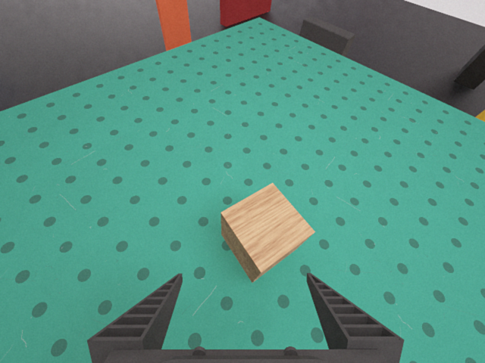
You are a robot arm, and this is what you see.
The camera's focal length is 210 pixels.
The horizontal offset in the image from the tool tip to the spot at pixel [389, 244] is 0.152 m to the right.
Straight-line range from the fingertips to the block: 0.037 m.
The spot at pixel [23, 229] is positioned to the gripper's left.
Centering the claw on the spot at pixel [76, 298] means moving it 0.138 m to the left and 0.040 m down.
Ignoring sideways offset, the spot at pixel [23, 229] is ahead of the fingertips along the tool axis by 0.062 m.
